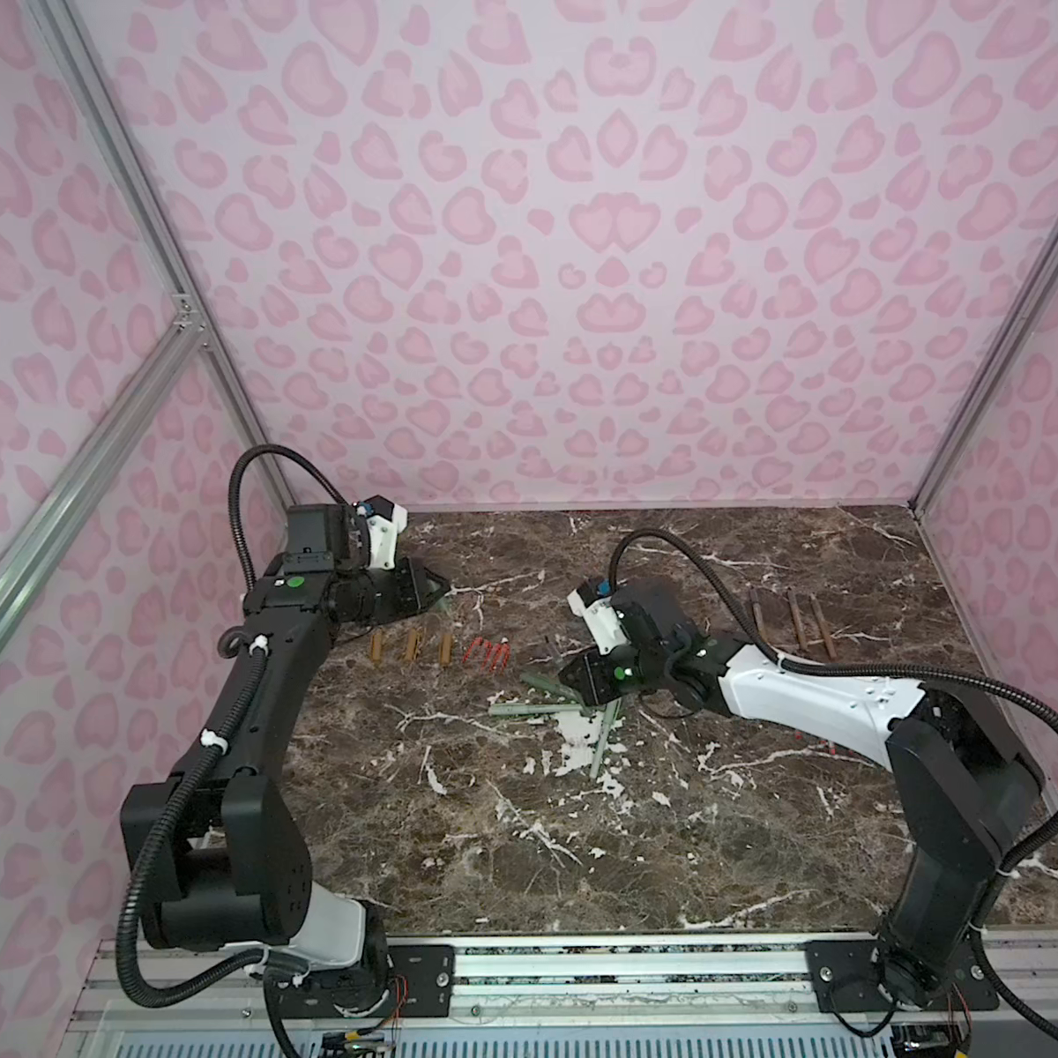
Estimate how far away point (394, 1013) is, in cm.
72.5
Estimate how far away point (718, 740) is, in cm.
93.6
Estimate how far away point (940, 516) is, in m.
1.226
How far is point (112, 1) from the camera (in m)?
0.706
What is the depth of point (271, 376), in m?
1.055
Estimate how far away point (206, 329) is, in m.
0.953
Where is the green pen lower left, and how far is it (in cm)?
(499, 708), 96.5 cm
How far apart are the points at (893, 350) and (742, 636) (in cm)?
62.9
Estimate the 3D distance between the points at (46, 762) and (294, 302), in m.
0.667
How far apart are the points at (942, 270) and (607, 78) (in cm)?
53.2
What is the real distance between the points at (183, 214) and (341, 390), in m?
0.304
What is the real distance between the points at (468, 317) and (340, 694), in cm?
59.6
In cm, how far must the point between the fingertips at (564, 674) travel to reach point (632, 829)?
21.9
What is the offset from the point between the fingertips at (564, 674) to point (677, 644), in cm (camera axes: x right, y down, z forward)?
12.2, -6.2, -17.3
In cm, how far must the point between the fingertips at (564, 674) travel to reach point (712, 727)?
24.2
